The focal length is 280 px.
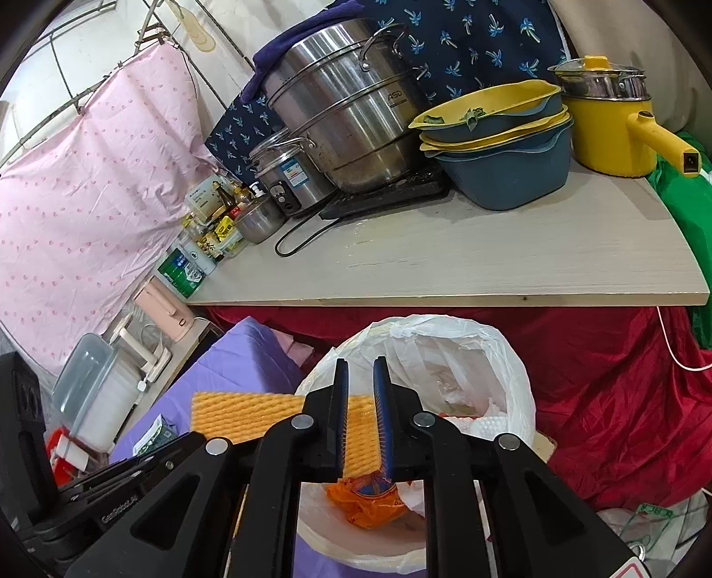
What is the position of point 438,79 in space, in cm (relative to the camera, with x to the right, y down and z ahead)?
(22.4, -57.8, 57.3)

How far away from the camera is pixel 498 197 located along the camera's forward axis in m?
0.31

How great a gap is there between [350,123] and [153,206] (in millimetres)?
1040

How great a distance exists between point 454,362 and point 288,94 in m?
0.49

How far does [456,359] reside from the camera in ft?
0.87

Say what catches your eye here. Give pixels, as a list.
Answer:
- white paper towel (490, 421)

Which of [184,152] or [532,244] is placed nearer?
[532,244]

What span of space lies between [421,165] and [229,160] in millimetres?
1064

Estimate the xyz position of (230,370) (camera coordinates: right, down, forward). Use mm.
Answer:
(-234, 150, 464)

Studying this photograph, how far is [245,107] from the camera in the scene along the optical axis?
83.9 cm

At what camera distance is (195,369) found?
54.5 centimetres

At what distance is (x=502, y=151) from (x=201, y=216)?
1239 mm

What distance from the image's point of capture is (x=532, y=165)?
0.841 ft

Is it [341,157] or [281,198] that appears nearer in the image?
[341,157]

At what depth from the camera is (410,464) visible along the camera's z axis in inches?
2.52

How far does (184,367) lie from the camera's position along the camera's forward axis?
73.4 centimetres

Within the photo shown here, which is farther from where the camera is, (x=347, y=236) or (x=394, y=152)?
(x=347, y=236)

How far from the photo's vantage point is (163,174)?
955mm
